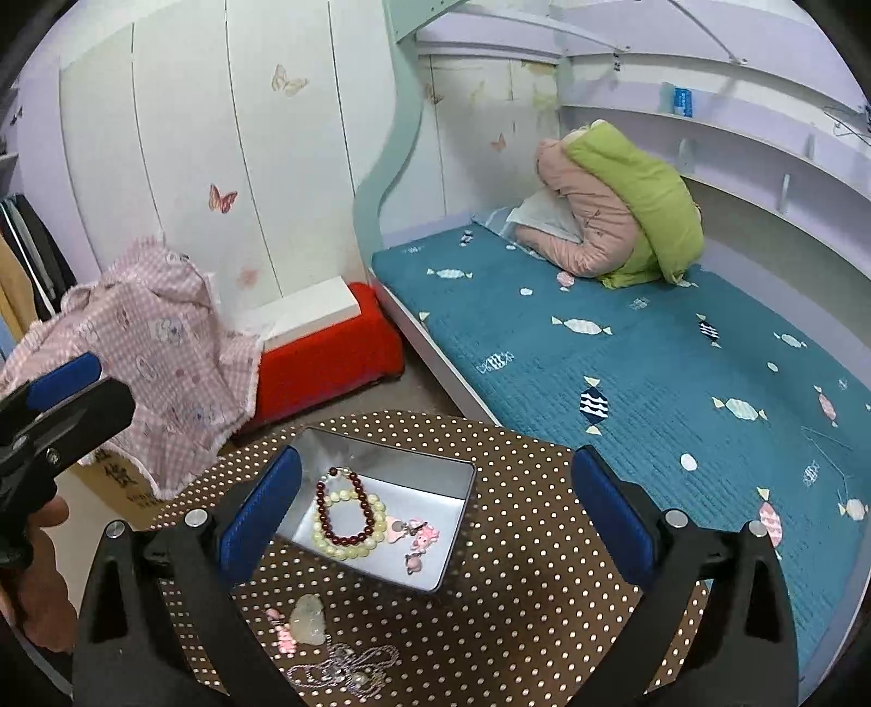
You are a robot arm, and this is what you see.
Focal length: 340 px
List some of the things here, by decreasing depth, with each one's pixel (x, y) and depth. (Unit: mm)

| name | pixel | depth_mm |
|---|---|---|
| red stool | [333, 361] | 1201 |
| white box | [299, 314] | 1180 |
| pink quilt | [611, 232] | 912 |
| green blanket | [655, 193] | 831 |
| gray metal tray | [437, 491] | 261 |
| dark red bead bracelet | [327, 531] | 243 |
| pink keychain charm | [427, 535] | 237 |

